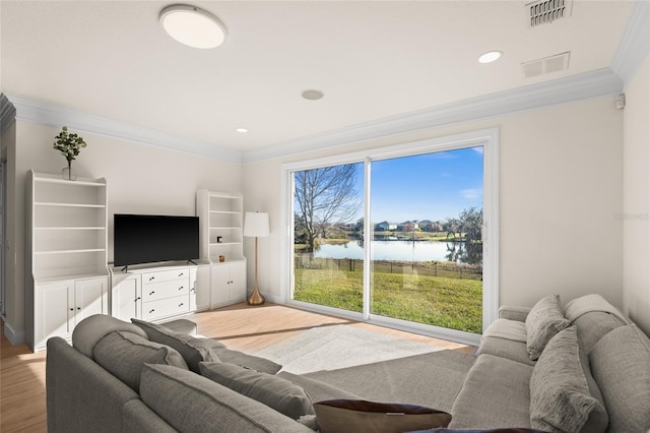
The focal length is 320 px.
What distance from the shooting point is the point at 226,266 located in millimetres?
5332

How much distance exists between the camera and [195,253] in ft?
16.5

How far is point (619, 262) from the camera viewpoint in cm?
287

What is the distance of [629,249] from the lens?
269 cm

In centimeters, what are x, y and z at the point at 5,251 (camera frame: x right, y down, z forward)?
(-410, 45, 413)

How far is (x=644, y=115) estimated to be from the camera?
231cm

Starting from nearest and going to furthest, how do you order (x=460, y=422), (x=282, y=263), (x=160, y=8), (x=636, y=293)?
(x=460, y=422) → (x=160, y=8) → (x=636, y=293) → (x=282, y=263)

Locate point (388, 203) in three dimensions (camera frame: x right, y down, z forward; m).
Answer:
(0.87, -0.17, 4.41)

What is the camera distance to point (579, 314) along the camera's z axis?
2277 millimetres

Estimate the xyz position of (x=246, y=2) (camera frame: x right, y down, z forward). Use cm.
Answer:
(-48, -132, 198)

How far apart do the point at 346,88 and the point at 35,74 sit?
2869 millimetres

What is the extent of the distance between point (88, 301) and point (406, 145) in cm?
425

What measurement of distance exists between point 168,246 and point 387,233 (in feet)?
10.4

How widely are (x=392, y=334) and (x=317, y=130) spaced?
116 inches

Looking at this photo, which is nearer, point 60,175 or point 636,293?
point 636,293

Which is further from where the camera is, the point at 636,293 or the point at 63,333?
the point at 63,333

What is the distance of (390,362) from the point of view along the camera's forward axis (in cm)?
314

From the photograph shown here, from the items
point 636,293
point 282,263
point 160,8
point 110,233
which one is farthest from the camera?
point 282,263

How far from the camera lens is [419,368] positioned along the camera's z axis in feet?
9.84

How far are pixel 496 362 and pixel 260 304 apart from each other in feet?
13.0

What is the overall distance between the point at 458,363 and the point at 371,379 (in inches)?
36.6

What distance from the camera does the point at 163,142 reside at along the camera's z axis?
4852 mm

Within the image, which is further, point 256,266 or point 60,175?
point 256,266
